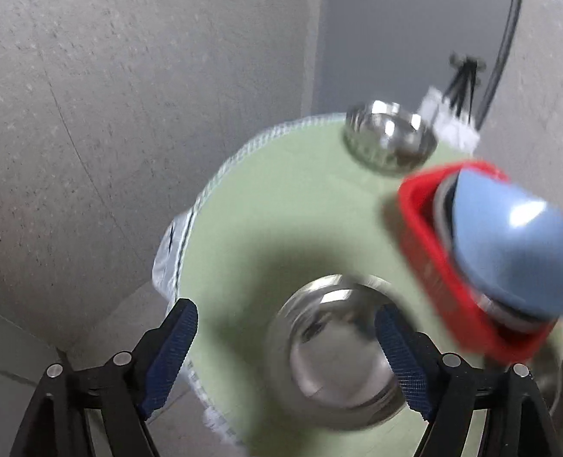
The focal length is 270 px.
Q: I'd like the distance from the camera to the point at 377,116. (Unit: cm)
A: about 39.4 cm
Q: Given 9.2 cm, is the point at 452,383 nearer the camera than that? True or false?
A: true
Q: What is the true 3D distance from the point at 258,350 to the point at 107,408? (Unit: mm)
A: about 217 mm
